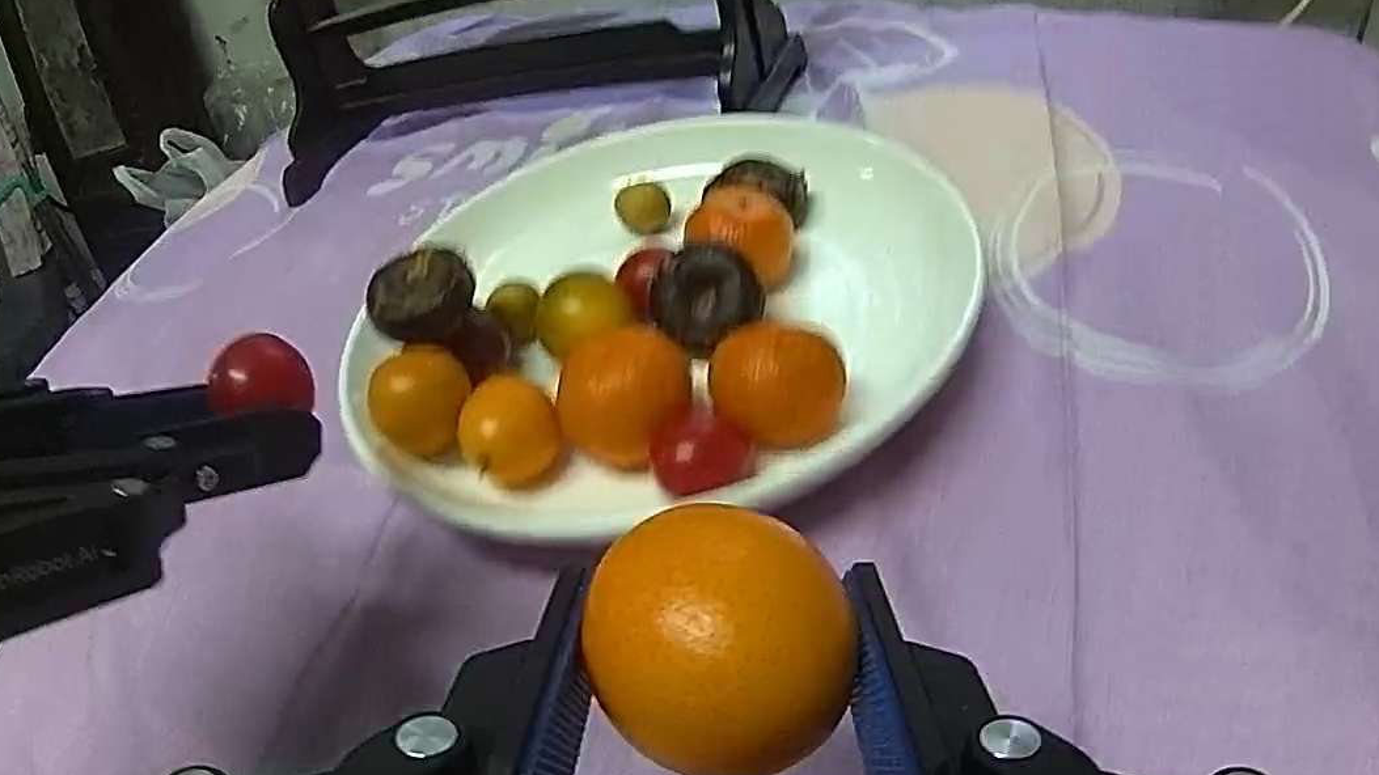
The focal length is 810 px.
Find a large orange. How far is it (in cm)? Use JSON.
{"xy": [719, 626], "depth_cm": 9.6}
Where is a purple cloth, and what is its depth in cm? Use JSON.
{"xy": [1287, 468], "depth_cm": 21.1}
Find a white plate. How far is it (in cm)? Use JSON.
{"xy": [887, 272], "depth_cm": 31.4}
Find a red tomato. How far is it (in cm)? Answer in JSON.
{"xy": [254, 372], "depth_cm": 17.5}
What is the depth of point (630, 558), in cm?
10.6
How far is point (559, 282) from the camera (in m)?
0.298
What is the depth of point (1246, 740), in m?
0.160
